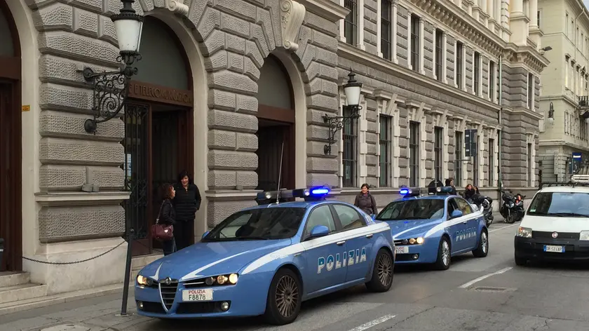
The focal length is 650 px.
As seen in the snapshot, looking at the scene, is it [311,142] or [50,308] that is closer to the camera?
[50,308]

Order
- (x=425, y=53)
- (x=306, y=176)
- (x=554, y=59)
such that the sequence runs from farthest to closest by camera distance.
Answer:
(x=554, y=59) > (x=425, y=53) > (x=306, y=176)

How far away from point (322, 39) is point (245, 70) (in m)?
3.83

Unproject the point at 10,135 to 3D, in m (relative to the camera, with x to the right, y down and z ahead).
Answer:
(-4.37, -0.46, 9.94)

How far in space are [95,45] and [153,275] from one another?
4.64m

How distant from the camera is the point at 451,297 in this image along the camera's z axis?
31.6 ft

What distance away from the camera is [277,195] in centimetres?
1012

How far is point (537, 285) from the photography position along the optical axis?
35.2ft

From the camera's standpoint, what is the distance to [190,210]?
1209cm

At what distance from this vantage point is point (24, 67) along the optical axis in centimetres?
985

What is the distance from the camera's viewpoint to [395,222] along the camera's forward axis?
43.5ft

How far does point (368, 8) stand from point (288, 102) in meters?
6.63

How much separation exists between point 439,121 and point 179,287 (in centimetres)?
2220

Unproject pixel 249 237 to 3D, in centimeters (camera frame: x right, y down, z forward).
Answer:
(-61, 97, 869)

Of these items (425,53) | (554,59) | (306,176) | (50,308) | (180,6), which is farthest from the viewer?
(554,59)

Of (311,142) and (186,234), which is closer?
(186,234)

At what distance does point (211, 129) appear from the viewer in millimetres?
13422

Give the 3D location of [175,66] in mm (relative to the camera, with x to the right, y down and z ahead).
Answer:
(-2444, -2026, 13281)

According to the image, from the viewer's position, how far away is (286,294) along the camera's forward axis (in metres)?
7.91

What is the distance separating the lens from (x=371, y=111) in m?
22.0

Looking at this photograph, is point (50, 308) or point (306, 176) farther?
point (306, 176)

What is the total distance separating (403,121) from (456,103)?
6732mm

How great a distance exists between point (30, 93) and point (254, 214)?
3.88 metres
